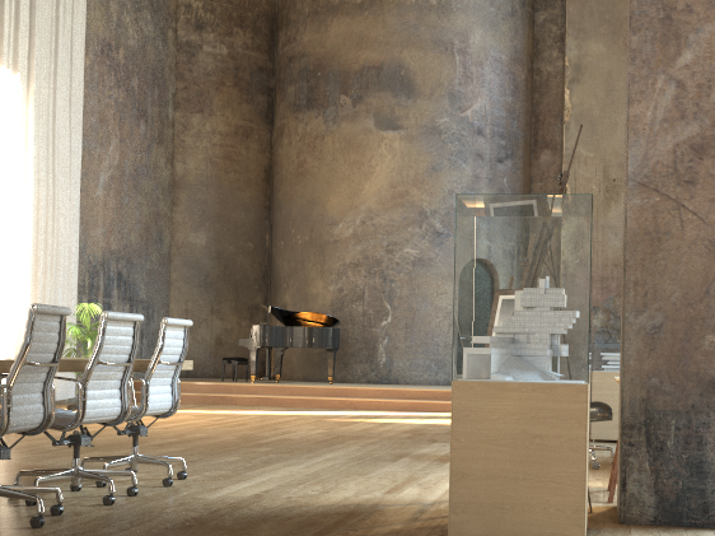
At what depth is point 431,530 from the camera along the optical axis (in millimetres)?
5237

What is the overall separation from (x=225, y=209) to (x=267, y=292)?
1862 mm

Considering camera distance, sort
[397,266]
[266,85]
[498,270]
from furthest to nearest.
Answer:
[498,270], [266,85], [397,266]

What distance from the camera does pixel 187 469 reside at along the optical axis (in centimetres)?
778

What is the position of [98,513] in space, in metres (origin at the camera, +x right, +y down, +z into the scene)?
(-1.29, 1.23, 5.56)

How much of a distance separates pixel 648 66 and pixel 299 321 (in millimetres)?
13654

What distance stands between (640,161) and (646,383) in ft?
3.72

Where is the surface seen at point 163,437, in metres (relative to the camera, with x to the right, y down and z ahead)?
(-1.84, 1.61, 10.63)

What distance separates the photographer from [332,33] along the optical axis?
66.9 feet

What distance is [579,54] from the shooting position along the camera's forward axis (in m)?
12.8

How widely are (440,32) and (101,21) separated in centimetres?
585

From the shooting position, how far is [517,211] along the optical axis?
42918mm

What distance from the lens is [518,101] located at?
20.8 meters

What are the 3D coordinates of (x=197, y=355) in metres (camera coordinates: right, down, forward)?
(-2.96, 1.64, 20.82)

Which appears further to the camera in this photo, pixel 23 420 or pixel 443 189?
pixel 443 189

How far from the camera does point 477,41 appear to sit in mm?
20209

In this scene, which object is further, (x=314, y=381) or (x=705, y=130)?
(x=314, y=381)

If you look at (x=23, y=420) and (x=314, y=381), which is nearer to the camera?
(x=23, y=420)

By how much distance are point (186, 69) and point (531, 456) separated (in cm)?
1737

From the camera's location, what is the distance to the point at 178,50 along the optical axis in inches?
830

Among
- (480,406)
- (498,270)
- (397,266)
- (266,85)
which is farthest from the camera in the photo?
(498,270)

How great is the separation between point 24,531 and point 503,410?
7.20 feet

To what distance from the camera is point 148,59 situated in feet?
65.0
